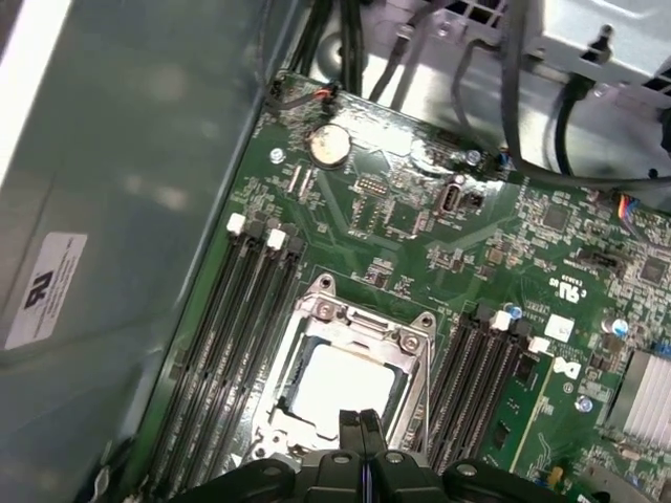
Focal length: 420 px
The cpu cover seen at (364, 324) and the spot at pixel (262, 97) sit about 12.6 cm from each other.
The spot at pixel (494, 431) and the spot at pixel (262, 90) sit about 19.9 cm from each other.
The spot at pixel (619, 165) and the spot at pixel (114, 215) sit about 25.0 cm from each other.
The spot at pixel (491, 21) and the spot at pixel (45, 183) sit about 22.0 cm from each other.
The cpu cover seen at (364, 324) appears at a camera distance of 20.8 cm.
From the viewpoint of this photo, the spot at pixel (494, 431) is 20.4 cm away.
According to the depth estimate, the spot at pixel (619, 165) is 22.8 cm from the camera.
